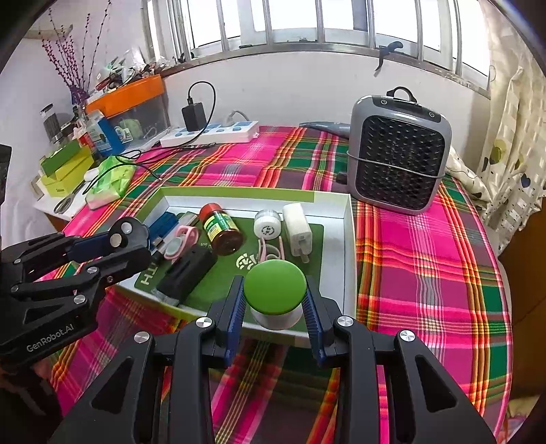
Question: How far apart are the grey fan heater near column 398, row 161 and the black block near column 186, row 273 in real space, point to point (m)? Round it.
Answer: 0.24 meters

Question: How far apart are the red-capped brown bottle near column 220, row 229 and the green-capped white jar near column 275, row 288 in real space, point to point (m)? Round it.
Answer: 0.10 meters

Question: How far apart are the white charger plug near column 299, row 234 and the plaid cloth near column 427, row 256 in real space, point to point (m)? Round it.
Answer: 0.15 meters

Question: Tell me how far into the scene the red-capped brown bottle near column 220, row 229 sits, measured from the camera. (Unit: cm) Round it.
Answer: Roughly 19 centimeters from the viewpoint.

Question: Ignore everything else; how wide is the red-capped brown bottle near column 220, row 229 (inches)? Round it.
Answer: 1 inch or so.

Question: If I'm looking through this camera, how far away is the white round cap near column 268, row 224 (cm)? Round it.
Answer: Close to 20 centimeters.

